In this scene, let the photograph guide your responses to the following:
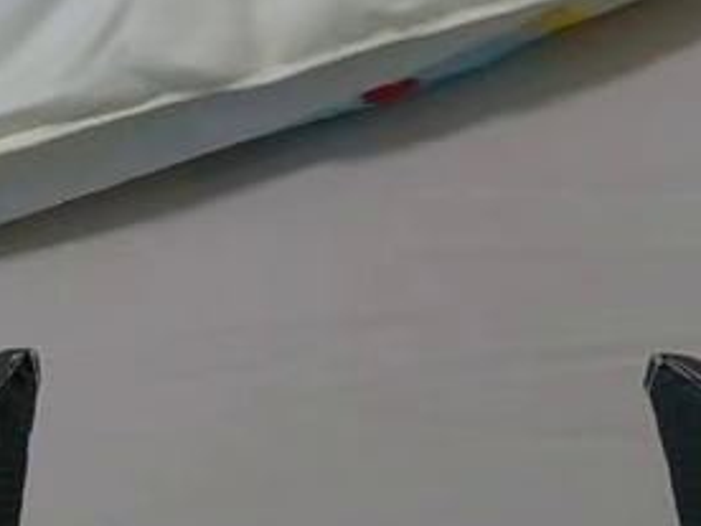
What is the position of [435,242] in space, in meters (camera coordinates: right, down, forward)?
(0.020, -0.005, 0.247)

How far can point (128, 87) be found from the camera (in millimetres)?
243

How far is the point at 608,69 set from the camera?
24.4 centimetres

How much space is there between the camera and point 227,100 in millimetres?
241

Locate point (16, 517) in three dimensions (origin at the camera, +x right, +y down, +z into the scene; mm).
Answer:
(-31, 24, 95)

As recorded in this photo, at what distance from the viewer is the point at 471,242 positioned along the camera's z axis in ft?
0.80

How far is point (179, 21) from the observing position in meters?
0.24

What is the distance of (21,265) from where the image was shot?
0.915 feet

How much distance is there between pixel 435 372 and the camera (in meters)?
0.24

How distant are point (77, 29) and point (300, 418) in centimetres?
11.0

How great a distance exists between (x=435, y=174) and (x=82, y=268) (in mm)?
98

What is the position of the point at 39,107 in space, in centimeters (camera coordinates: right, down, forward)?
(-7.6, -3.8, 24.8)

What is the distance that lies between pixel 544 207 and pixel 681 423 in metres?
0.14

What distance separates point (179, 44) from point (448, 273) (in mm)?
83

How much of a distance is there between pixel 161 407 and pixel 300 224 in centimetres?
5.8

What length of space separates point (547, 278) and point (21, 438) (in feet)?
0.52

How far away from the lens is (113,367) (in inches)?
10.42

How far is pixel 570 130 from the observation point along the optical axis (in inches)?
9.60
